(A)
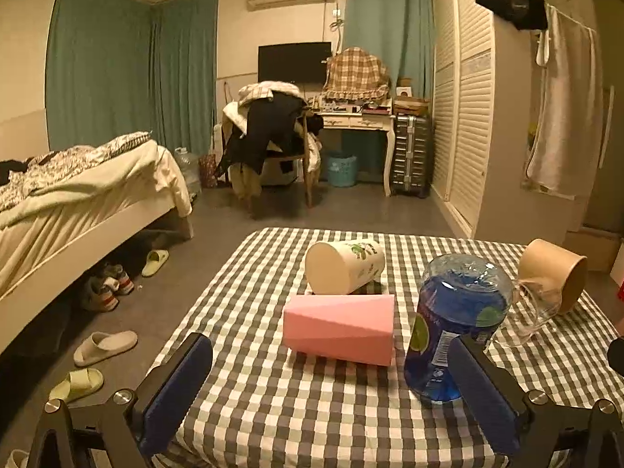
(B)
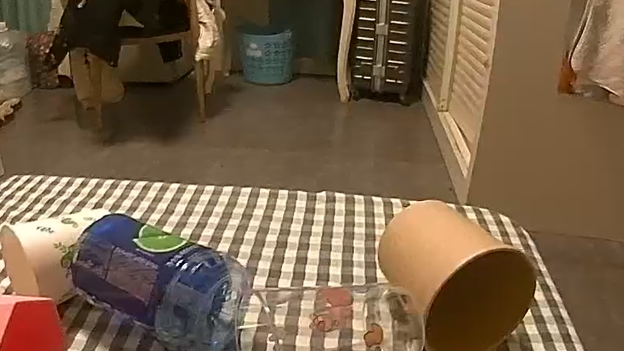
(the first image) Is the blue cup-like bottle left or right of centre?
right
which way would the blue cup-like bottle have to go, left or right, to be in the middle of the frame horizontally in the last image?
right
